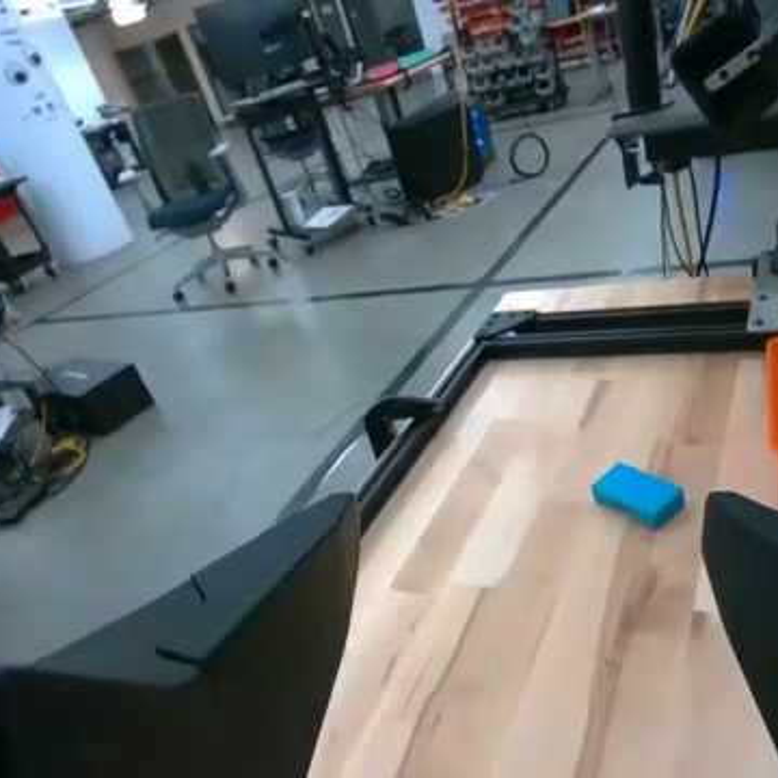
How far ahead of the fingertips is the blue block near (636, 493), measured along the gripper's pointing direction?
0.370 meters
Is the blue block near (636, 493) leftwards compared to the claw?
No
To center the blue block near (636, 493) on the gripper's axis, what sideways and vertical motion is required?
Right 0.110 meters, then down 0.191 meters
